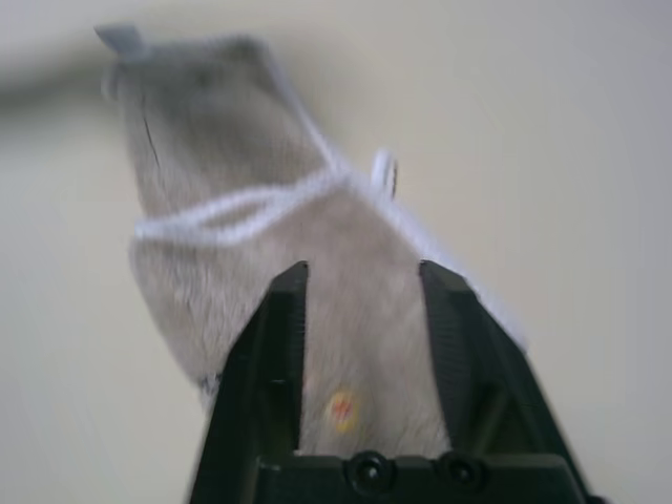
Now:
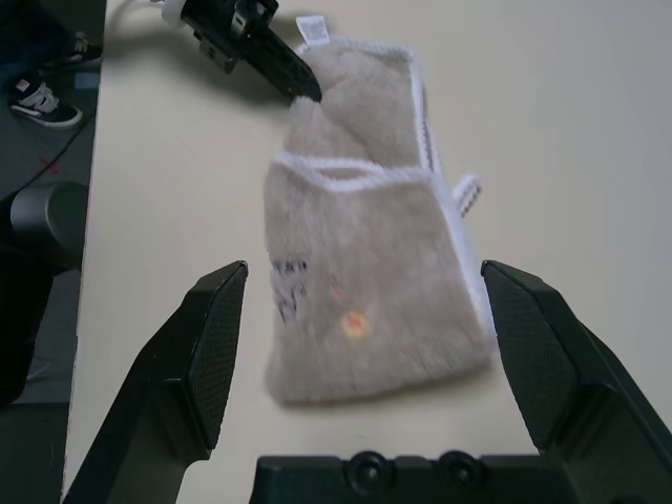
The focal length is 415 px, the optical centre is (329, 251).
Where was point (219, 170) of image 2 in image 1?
[90, 198]
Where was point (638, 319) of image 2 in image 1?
[625, 233]
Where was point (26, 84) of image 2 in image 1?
out of view
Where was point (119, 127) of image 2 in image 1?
out of view
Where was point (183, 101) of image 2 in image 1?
[19, 125]
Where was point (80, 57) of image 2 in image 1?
out of view
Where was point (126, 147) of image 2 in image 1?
out of view
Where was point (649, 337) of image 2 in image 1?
[642, 249]
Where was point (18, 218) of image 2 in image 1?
out of view
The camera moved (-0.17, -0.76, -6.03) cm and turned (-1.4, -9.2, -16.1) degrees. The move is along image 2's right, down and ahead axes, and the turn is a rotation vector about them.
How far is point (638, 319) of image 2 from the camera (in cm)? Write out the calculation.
Same point in image 1: (625, 233)
Lens distortion: small
Corrected for the turn = (625, 233) rotated by (1.4, 9.2, 16.1) degrees = (732, 325)
Parallax in x = 732 - 638 = 94 px
Pixels from centre = 732 - 329 = 403 px
Depth = (focal length * move right - pixels from centre * move ahead) / parallax = (415 * (-0.17) - 403 * (-6.03)) / 94 = (-70.55 - (-2430.09)) / 94 = 2359.54 / 94 = 25.1 cm
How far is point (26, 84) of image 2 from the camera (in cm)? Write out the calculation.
Same point in image 1: out of view, so can't triangulate
Depth ~ 123.5 cm
